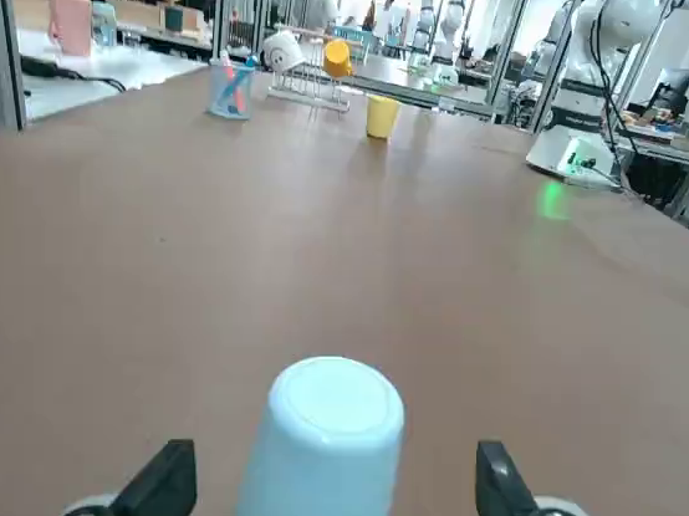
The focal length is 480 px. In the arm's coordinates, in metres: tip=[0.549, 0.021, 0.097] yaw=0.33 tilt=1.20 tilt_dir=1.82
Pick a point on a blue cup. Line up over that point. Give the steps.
Blue cup: at (323, 465)
Where the gripper would land: below the image
Gap right in the image ≈ -0.002 m
Gap up in the image ≈ 0.016 m
Image right, in the arm's axes = (cos(yaw), sin(yaw)) = (cos(0.33), sin(0.33)) = (0.946, 0.324)
Image up, in the arm's axes = (-sin(yaw), cos(yaw)) = (-0.324, 0.946)
Move = gap right × image right + gap up × image up = -0.002 × (0.946, 0.324) + 0.016 × (-0.324, 0.946) = (-0.007, 0.014) m
Goal = tip + move = (0.549, 0.021) + (-0.007, 0.014) = (0.542, 0.035) m
Length of the move = √((-0.007)² + 0.014²) = 0.016 m
Lined up already (within 0.02 m)? 0.016 < 0.02, so yes
